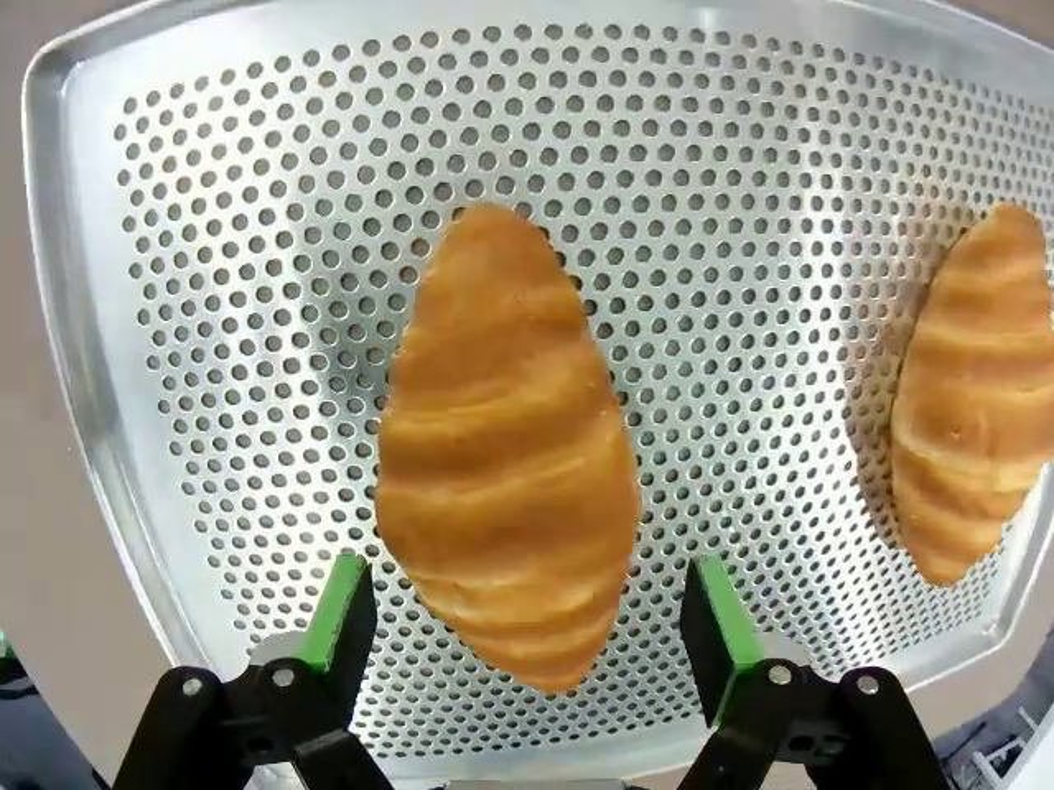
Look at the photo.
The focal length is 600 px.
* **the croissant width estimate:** 0.063 m
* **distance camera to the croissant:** 0.131 m
